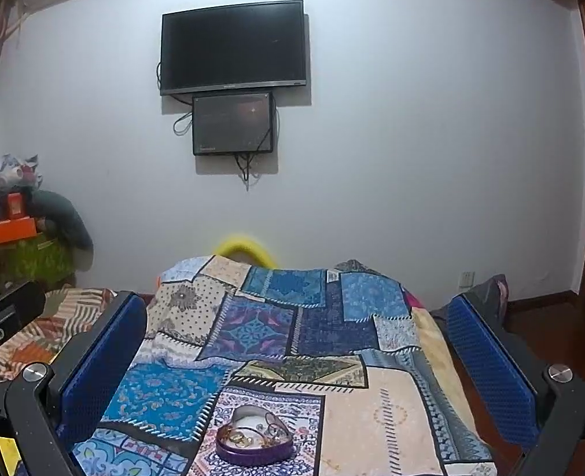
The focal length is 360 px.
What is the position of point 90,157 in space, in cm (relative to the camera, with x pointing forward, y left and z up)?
(174.9, 114.1, 42.6)

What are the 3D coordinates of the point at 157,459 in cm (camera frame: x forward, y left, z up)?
(39.4, 17.9, -30.6)

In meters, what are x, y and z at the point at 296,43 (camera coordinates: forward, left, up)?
(1.499, -0.019, 0.907)

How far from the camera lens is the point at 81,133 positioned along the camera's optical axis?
5.646 feet

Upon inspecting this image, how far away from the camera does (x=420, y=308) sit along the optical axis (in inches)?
38.79

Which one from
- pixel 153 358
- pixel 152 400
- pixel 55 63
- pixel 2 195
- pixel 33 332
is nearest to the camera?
pixel 152 400

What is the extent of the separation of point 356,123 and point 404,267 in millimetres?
780

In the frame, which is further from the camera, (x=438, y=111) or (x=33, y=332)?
(x=438, y=111)

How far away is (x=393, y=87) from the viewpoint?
1595 mm

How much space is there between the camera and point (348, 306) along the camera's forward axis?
99.3 cm

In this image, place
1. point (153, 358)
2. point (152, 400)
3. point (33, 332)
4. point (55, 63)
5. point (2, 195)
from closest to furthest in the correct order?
1. point (152, 400)
2. point (153, 358)
3. point (33, 332)
4. point (2, 195)
5. point (55, 63)

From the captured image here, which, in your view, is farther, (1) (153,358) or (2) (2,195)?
(2) (2,195)

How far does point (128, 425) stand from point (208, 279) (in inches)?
23.17

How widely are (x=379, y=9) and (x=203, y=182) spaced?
1267mm

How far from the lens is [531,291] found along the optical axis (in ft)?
6.022

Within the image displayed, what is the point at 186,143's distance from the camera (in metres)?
1.709

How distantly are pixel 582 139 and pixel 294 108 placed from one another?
1.757 metres

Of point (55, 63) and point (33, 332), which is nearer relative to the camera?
point (33, 332)

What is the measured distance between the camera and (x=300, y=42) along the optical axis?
4.914ft

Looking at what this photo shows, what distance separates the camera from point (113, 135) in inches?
67.57

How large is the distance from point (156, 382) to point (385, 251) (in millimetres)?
1427

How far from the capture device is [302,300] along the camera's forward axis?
105.2 centimetres

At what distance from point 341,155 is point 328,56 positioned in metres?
0.497
